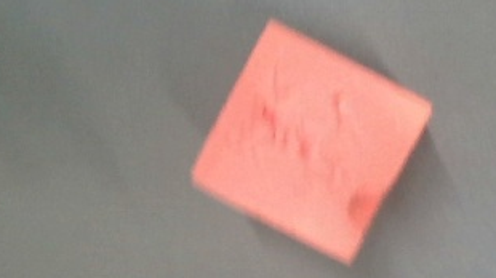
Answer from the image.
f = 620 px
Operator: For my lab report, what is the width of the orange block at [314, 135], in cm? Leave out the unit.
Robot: 6.2
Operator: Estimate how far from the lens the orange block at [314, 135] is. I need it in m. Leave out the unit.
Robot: 0.207
